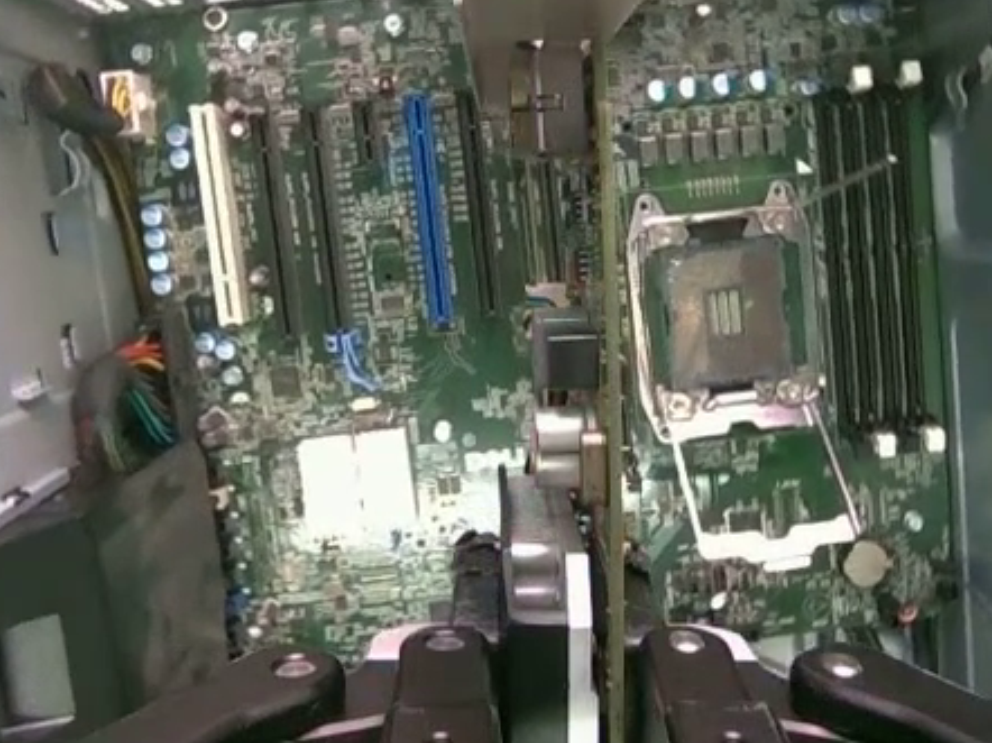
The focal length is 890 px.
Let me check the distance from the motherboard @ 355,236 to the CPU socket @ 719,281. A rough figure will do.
149 mm
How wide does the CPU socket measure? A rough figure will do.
75 mm
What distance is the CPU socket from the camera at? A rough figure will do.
362 mm
